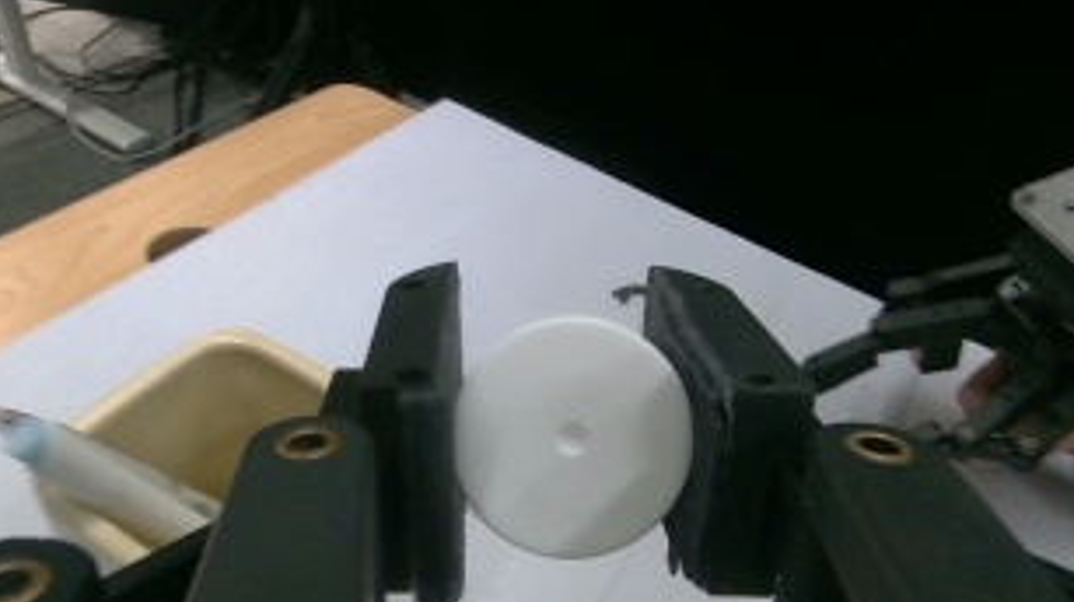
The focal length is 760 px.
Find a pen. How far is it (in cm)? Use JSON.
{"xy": [89, 484], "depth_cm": 18.3}
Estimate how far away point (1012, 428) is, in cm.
32.1
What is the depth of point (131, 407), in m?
0.219
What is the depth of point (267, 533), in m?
0.065
